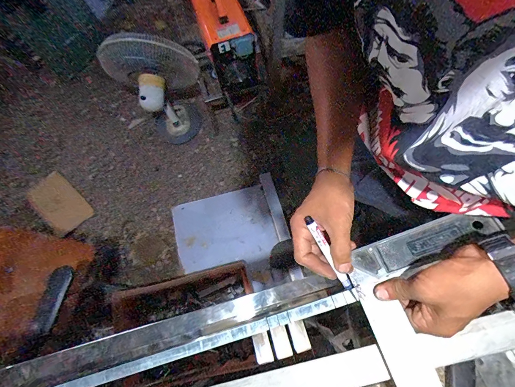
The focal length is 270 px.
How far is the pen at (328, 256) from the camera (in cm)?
33.5
